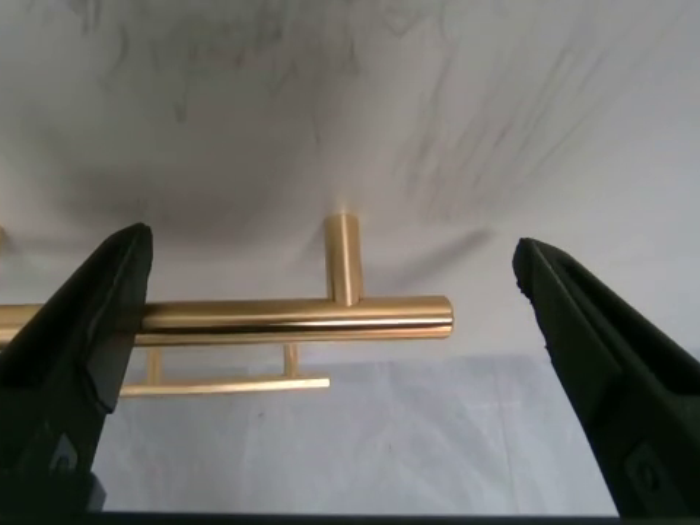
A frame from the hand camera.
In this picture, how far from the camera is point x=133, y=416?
470 mm
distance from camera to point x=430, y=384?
529 mm
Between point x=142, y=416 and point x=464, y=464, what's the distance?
339 mm
